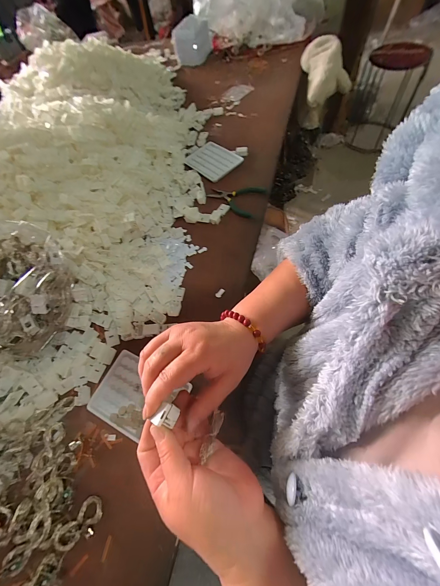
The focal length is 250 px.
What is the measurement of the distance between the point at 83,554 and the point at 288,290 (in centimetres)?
38.2

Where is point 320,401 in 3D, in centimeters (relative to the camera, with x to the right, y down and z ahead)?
(7.7, 8.4, 19.1)

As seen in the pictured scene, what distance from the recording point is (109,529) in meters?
0.291

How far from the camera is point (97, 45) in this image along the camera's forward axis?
2.458 ft

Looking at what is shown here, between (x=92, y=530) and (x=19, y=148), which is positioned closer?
(x=92, y=530)

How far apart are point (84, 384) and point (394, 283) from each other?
407 mm

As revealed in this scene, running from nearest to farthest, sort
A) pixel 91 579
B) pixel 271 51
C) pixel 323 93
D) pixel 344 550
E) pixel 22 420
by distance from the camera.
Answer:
pixel 344 550
pixel 91 579
pixel 22 420
pixel 323 93
pixel 271 51

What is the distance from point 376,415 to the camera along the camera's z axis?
175 millimetres

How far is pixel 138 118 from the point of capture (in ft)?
1.933

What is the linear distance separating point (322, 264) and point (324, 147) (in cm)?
200.6

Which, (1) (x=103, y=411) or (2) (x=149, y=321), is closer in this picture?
(1) (x=103, y=411)

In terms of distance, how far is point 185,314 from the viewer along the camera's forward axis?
1.373 feet

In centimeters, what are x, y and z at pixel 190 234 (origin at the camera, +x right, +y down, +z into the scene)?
(-5.9, -11.9, 50.7)

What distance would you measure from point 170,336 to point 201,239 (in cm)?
29.8

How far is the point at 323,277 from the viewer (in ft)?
0.980

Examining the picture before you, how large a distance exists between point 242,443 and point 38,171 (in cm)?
60.5

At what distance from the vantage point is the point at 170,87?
2.778ft

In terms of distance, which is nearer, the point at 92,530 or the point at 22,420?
the point at 92,530

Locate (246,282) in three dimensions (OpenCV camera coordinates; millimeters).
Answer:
(47, -18, 442)

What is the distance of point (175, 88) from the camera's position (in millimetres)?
835

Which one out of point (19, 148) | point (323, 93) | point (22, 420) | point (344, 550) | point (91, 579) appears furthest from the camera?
point (323, 93)

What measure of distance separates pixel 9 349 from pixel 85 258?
0.612 ft

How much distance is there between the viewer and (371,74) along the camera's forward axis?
1.806 m
